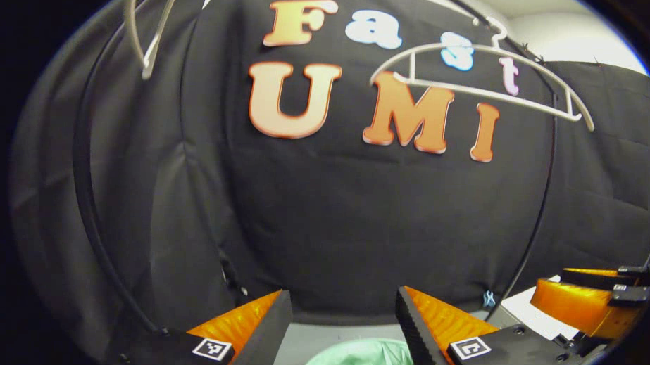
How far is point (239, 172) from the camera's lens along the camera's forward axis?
82.8 centimetres

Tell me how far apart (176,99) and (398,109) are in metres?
0.84

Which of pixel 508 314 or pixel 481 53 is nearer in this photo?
pixel 508 314

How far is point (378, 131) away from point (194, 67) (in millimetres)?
795

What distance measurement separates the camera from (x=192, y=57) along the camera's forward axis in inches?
26.23

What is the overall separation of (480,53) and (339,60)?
67.6 centimetres

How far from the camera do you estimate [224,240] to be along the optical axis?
2.827 feet

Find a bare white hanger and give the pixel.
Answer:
(481, 79)

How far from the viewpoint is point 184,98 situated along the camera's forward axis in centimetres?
69.8

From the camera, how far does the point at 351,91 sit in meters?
0.74

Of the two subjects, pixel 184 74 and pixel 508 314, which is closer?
pixel 508 314

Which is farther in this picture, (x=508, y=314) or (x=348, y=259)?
(x=348, y=259)

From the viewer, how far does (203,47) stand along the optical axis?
67.0 centimetres

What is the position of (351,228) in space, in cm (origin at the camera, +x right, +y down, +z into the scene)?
(10.1, 20.2, 83.9)

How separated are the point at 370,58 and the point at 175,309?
4.104 ft

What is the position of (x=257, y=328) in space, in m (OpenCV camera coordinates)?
(-0.034, 0.077, 0.082)

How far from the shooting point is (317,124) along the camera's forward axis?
2.492 feet

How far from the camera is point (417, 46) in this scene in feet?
2.35
